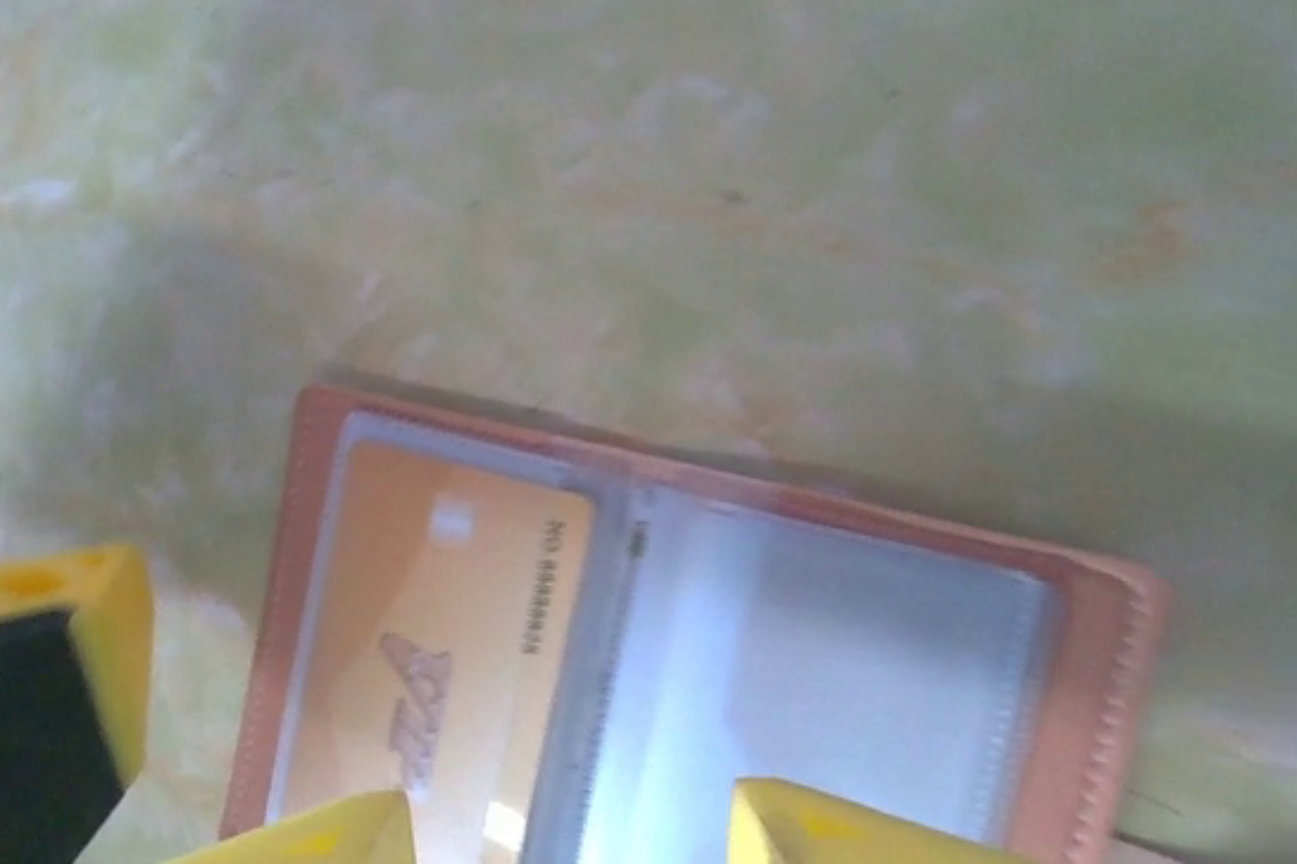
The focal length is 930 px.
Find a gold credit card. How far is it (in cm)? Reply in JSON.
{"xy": [453, 581], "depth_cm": 18.2}
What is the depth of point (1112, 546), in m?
0.140
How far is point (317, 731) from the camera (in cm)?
19.9
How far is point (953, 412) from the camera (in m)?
0.150
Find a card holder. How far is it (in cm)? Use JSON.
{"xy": [548, 631], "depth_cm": 17.3}
